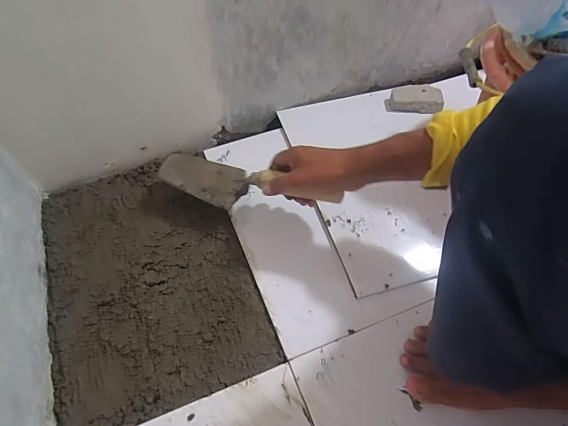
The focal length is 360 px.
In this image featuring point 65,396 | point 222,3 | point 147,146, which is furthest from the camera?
point 147,146

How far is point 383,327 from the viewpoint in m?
0.517

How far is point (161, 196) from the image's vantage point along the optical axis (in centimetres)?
61.8

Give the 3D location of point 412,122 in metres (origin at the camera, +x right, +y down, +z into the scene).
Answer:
(0.255, -0.180, 0.738)

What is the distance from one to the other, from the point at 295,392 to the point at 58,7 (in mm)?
572

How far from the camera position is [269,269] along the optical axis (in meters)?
0.553

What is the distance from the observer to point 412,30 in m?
0.700

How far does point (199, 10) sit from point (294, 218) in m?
0.339

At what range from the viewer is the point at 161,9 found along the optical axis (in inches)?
19.07

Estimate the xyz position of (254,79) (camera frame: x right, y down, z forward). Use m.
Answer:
(-0.053, -0.238, 0.643)

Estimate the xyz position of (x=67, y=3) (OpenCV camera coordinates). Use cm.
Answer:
(-27.0, -26.2, 43.7)

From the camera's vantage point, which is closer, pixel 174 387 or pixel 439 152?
pixel 439 152

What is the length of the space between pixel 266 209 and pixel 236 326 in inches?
7.99

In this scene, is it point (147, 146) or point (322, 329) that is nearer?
point (322, 329)

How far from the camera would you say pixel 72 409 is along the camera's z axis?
17.47 inches

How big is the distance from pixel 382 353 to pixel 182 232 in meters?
0.348

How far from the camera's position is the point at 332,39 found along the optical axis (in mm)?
645

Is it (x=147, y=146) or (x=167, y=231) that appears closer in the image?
(x=167, y=231)

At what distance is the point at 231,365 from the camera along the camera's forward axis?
0.482 meters

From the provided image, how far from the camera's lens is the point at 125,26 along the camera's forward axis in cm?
48.7

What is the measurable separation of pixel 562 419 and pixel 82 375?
61.2 cm

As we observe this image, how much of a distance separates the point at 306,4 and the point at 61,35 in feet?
1.159

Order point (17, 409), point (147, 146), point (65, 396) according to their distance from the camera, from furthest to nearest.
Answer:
point (147, 146) > point (65, 396) > point (17, 409)
